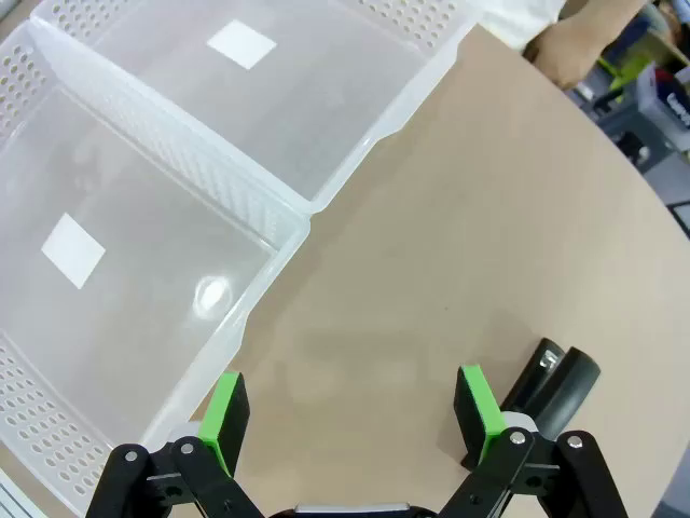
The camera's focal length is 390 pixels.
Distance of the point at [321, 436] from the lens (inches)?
Approximately 9.8 in.

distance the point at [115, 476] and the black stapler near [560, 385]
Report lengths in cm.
I'd say 25.2 cm.

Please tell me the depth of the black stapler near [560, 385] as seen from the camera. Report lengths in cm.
Its depth is about 22.7 cm.

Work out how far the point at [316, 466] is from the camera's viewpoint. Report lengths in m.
Approximately 0.244 m.

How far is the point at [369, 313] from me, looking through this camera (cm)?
The depth is 26.5 cm.

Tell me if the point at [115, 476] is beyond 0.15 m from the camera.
no

